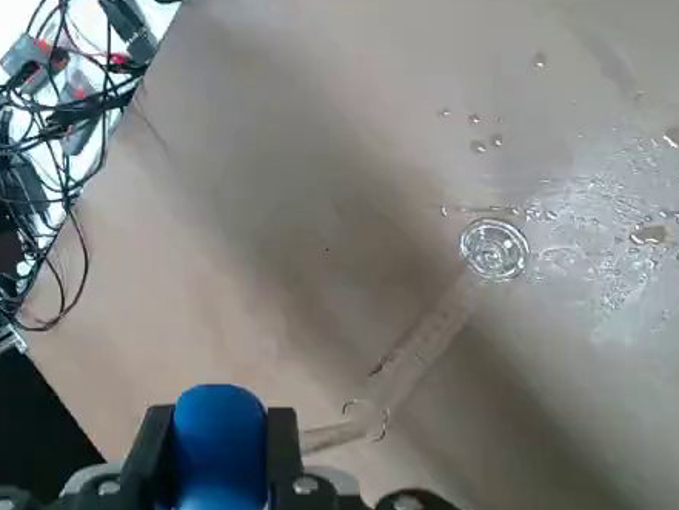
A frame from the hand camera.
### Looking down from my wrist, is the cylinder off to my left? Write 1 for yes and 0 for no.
0

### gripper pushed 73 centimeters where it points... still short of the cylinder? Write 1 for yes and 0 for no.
0

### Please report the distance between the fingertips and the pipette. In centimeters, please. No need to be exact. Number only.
3

